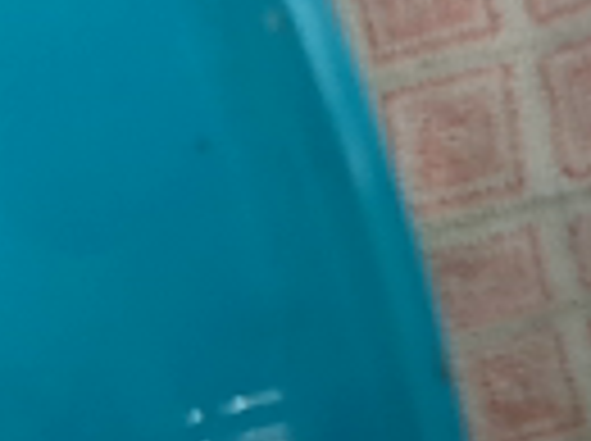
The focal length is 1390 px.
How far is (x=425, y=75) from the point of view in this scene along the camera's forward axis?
0.184 meters

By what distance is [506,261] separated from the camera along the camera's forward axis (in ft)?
0.612

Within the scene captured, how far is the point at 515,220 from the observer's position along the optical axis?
18.3 cm

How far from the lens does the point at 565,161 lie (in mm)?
179

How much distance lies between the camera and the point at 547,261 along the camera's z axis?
0.613 ft

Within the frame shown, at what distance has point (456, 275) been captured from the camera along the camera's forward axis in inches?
7.42

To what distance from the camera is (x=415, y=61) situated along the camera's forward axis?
18.5 centimetres

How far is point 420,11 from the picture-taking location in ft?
0.607
